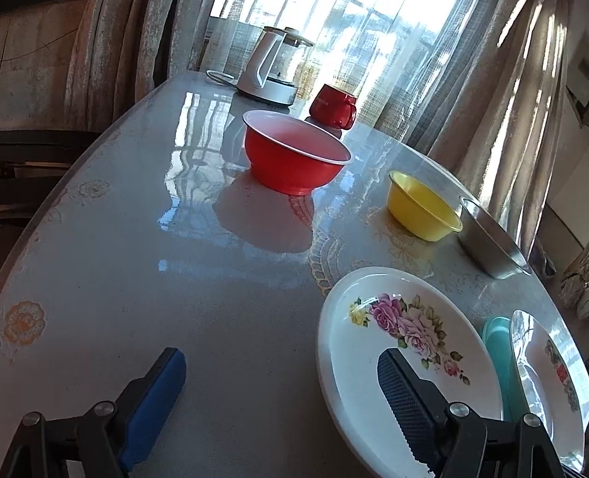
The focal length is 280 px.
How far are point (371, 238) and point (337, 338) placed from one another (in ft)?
0.48

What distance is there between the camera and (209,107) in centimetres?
40.4

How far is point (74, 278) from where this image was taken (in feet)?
0.39

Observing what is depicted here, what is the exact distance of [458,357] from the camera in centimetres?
17.2

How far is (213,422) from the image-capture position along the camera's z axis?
0.10m

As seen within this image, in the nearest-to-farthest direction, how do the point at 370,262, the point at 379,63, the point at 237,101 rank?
1. the point at 370,262
2. the point at 237,101
3. the point at 379,63

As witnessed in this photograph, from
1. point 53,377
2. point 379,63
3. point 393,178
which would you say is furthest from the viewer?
point 379,63

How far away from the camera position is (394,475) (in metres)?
0.07

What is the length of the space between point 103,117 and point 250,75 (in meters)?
0.78

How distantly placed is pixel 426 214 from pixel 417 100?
1.00 m

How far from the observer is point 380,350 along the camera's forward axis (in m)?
0.15

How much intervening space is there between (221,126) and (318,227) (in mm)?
215

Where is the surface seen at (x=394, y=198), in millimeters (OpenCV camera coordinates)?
(120, -51, 321)

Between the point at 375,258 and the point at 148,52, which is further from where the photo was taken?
the point at 148,52

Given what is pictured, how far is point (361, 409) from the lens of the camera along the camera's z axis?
0.398 ft

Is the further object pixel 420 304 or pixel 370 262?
pixel 370 262

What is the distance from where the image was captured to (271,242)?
0.20 m

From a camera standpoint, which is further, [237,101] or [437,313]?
[237,101]

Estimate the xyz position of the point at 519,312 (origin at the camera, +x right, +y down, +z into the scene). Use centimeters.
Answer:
(23.9, 6.8, 21.9)

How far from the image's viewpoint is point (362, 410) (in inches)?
4.74

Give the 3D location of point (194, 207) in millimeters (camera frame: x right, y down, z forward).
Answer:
(-74, -25, 200)

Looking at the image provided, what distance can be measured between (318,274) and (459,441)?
0.15 meters

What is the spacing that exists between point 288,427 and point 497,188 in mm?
1308
